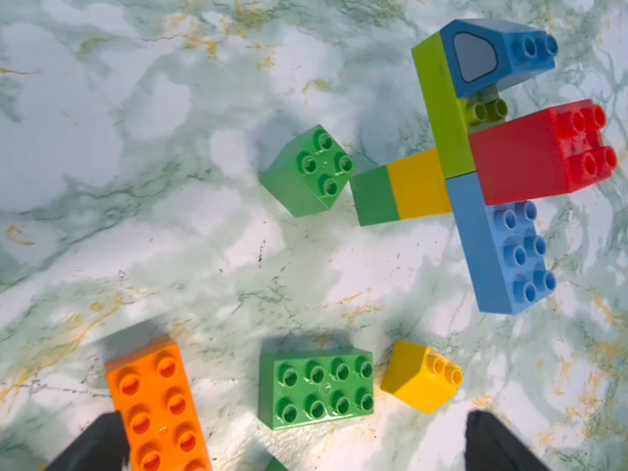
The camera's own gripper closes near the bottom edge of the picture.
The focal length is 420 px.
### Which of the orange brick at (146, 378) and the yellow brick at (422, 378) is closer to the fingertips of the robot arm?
The orange brick

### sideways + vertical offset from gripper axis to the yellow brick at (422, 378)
Right by 81 mm, down by 111 mm

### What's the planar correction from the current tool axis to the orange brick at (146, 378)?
Left by 63 mm, down by 62 mm

